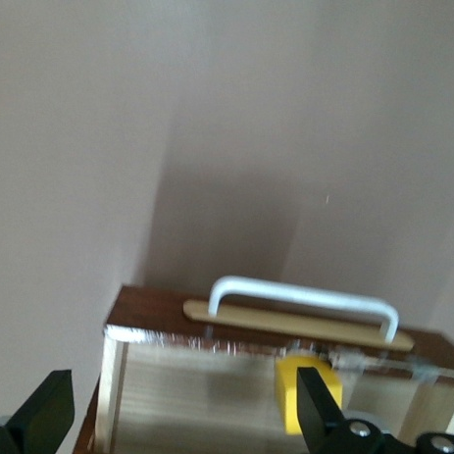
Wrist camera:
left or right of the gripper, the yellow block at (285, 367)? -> right
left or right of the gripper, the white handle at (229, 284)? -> right
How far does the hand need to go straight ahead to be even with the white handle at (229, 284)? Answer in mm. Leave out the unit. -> 151
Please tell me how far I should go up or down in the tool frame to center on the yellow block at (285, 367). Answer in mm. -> down: 81
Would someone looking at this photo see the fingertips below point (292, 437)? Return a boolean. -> False
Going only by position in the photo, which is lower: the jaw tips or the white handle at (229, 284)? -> The jaw tips
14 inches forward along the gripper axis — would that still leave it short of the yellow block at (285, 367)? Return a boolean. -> False
